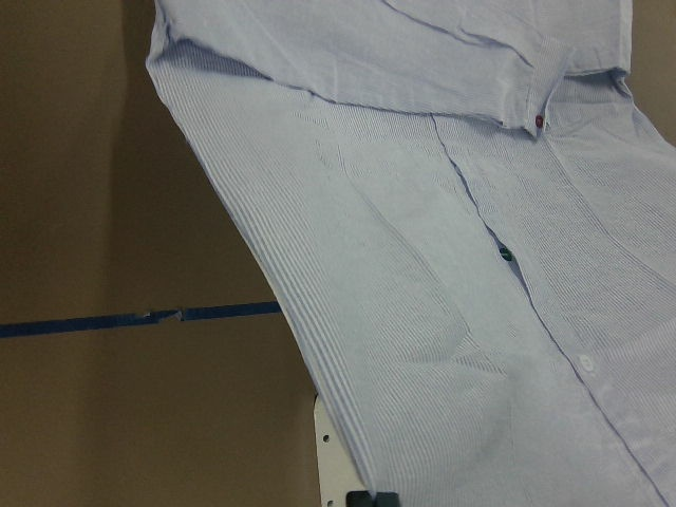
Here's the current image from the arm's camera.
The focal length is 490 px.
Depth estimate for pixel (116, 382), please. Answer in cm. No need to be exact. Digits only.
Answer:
39
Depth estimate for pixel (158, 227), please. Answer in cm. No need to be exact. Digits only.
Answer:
40
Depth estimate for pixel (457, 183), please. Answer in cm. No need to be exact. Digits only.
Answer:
39
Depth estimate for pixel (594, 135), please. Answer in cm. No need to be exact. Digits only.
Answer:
53
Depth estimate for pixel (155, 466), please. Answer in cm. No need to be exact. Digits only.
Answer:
40
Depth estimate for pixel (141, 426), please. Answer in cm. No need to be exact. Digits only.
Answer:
39
